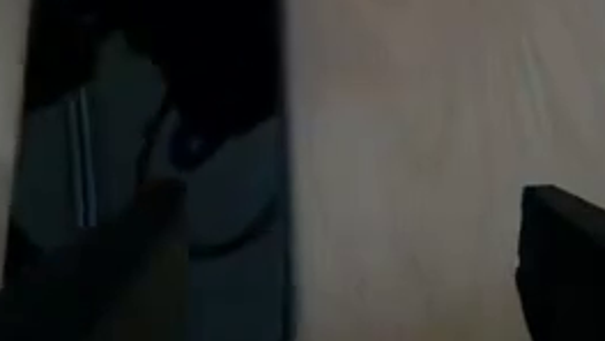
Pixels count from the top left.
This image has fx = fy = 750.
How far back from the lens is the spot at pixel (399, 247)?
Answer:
Roughly 18.4 cm from the viewpoint.
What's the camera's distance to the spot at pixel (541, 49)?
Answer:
I'd say 18.7 cm.
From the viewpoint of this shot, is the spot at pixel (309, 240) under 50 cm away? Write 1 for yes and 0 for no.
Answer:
1
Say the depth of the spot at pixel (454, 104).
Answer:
Roughly 18.9 cm.
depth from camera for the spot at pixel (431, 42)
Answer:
Roughly 19.3 cm.
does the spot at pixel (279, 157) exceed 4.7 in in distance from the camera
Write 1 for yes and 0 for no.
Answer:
1
